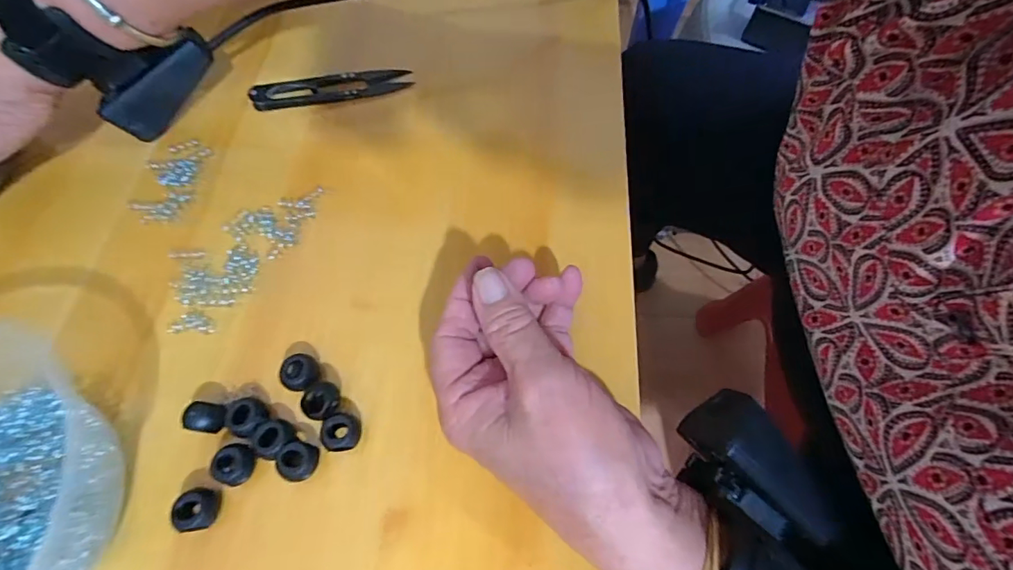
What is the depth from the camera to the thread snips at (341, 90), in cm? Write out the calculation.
Opposite edges: (248, 97), (410, 74)
Actual span across the view ~ 10.7 cm
Span in pixels = sqrt((410 - 248)**2 + (97 - 74)**2) = 164 px
Focal length ~ 480 px
Distance = focal length * actual span / span in pixels = 480 * 10.7 / 164 = 31.3 cm
